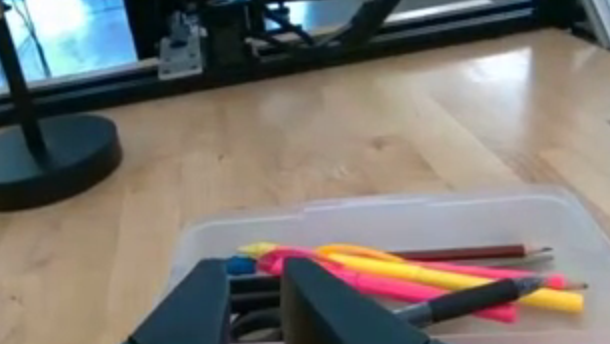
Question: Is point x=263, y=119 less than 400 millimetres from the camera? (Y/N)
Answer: N

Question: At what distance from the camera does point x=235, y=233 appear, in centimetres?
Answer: The camera is 39.3 centimetres from point x=235, y=233.

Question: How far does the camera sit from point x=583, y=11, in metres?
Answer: 0.730 metres or so.

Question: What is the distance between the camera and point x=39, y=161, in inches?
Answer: I'd say 20.7 inches.

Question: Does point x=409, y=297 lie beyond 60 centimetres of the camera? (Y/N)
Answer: N

